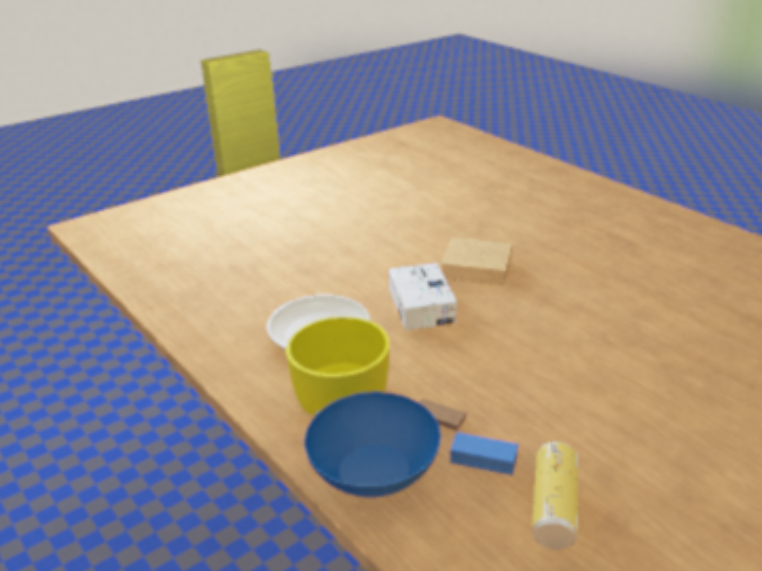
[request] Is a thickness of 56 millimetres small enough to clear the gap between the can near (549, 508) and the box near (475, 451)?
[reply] Nope
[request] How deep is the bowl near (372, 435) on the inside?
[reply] Approximately 59 millimetres
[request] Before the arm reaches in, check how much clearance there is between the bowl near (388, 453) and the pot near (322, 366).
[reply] Approximately 13 millimetres
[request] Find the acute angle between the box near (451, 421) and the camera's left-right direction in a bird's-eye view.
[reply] Approximately 31°
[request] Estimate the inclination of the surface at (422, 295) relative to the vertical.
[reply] Approximately 89°
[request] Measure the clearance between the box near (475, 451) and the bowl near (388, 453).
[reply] Approximately 26 millimetres
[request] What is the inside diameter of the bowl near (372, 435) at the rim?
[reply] Approximately 172 millimetres
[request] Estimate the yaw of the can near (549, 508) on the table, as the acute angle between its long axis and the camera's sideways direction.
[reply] Approximately 77°
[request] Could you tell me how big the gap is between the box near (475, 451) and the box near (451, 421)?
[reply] Approximately 28 millimetres
